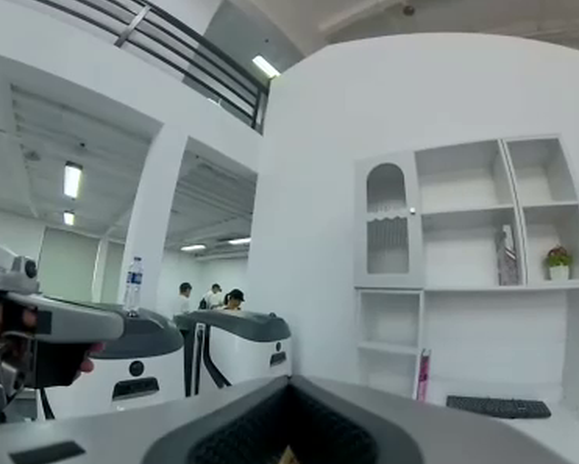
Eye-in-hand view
Range to the point at (x=400, y=378) (cm)? A rough figure will do. Write numbers in words.
one hundred three centimetres

Given the point at (x=316, y=352) and the point at (x=401, y=369), return the one closer to the camera.
the point at (x=401, y=369)

Between the point at (x=131, y=119) and the point at (x=328, y=114), which is further from where the shot was taken?
the point at (x=328, y=114)

How far is the point at (x=191, y=183) from where the picture was taken (cm)? A rough figure will do. Write numbers in words.
three hundred twenty-four centimetres

What's the distance between the point at (x=191, y=183) and the point at (x=328, y=114) (cm)? A rough figure will do. Write numbers in words.
two hundred twenty centimetres

The point at (x=320, y=205) — depth (cm)? A rough figure will do. Write numbers in words.
one hundred seventy-five centimetres

how far between the point at (x=131, y=119) and the point at (x=400, y=378)
Report lengths in cm. A rough figure will do. Write numbers in words.
two hundred fifty-five centimetres

Checking: how far is the point at (x=401, y=369) from the point at (x=316, y=352) (cm)? A rough figure will do. Write numbers in words.
fifty-eight centimetres

